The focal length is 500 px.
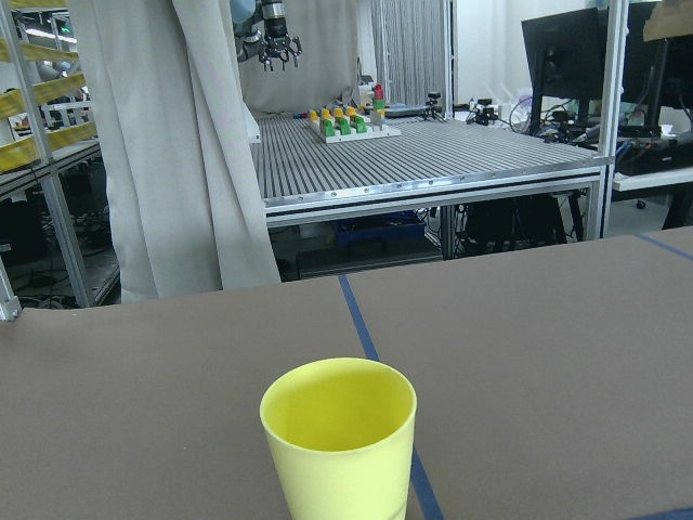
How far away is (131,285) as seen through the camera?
990mm

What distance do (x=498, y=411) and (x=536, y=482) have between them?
0.245 ft

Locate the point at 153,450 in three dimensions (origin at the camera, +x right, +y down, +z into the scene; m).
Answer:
(-0.147, 0.142, 0.382)

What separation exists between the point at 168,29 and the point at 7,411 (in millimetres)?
664

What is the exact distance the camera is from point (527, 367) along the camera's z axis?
435mm

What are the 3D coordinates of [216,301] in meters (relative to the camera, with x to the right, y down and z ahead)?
(-0.162, 0.048, 0.625)

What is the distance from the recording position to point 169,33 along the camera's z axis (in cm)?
84.9

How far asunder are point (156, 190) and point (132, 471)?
649 millimetres

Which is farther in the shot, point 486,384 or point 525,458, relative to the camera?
point 486,384

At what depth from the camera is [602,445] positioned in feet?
1.102

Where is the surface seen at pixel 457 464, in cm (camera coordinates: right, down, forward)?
(7.2, 13.1, 32.9)

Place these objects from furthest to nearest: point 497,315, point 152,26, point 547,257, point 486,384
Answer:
1. point 152,26
2. point 547,257
3. point 497,315
4. point 486,384

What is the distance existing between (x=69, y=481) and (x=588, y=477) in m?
0.350

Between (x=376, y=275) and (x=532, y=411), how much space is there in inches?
12.16

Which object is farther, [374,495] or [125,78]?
[125,78]

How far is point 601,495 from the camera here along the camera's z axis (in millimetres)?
295

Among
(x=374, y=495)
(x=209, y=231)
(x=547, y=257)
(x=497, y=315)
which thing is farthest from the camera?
(x=209, y=231)

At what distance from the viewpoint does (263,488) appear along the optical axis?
13.16 inches

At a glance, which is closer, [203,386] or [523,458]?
[523,458]

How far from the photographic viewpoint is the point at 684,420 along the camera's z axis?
0.354 m

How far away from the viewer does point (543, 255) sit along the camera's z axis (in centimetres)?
68.6

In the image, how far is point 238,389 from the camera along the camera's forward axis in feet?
1.479

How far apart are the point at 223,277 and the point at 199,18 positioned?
17.50 inches
